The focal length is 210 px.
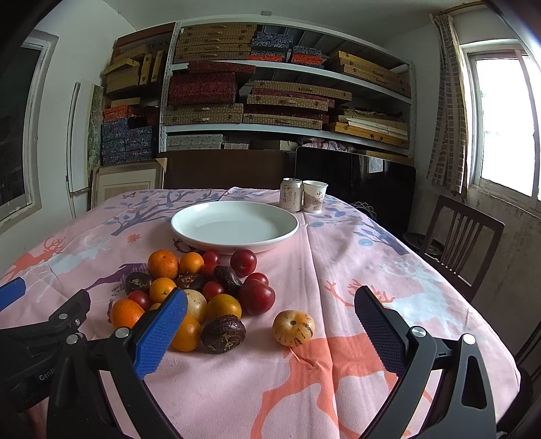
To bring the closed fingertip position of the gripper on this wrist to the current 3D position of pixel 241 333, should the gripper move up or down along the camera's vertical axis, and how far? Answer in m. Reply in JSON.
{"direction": "down", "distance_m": 0.054}

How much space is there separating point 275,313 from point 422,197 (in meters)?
1.643

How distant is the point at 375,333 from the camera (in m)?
0.079

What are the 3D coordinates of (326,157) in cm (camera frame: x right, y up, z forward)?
(33.8, 45.8, 121.9)

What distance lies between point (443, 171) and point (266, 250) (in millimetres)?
1427

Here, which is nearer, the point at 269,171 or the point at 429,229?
the point at 429,229

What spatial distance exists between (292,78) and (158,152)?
45.94 inches

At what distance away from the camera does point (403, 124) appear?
126.3 centimetres

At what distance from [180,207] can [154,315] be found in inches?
21.50

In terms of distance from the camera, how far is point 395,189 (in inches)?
51.31

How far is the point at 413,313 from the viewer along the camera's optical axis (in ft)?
0.710

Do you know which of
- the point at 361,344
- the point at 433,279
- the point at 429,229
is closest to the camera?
the point at 361,344

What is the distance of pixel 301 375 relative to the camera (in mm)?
147

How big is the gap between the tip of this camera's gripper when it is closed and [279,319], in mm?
74

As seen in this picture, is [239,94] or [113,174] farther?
[239,94]

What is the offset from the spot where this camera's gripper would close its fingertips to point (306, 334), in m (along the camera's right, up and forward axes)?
(0.030, -0.057, 0.041)

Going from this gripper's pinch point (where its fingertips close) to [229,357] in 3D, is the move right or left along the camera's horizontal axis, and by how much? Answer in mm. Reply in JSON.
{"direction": "left", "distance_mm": 40}

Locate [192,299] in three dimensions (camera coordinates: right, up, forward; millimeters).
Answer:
(-82, -71, 196)

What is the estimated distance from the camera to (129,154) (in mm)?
1221

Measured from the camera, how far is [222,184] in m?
1.299

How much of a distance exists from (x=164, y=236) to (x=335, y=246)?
13.33 inches

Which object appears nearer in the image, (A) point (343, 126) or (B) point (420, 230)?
(A) point (343, 126)

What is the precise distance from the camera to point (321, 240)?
16.42 inches

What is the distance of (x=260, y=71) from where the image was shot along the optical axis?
1.203 meters

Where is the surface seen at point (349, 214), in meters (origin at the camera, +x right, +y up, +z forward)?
(0.216, 0.043, 0.554)

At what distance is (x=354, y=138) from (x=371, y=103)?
639 mm

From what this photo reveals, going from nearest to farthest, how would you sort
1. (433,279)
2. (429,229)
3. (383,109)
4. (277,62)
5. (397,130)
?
1. (433,279)
2. (429,229)
3. (277,62)
4. (397,130)
5. (383,109)
